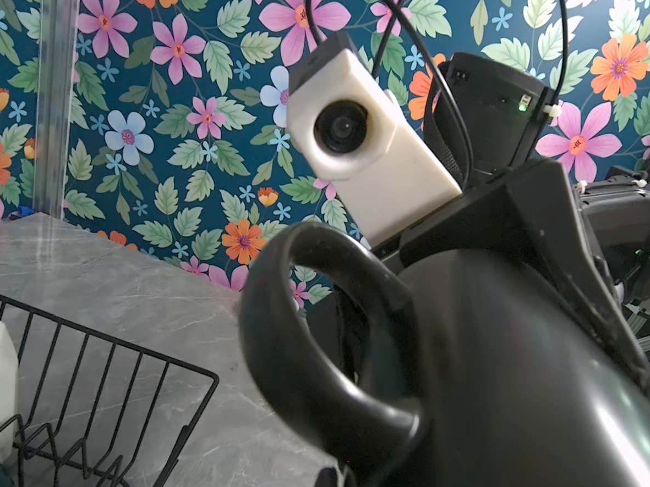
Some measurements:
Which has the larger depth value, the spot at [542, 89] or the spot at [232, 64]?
The spot at [232, 64].
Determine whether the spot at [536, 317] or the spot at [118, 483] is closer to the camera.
The spot at [536, 317].
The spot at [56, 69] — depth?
689 millimeters.
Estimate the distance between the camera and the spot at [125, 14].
671 millimeters.
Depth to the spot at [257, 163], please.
714 millimeters.
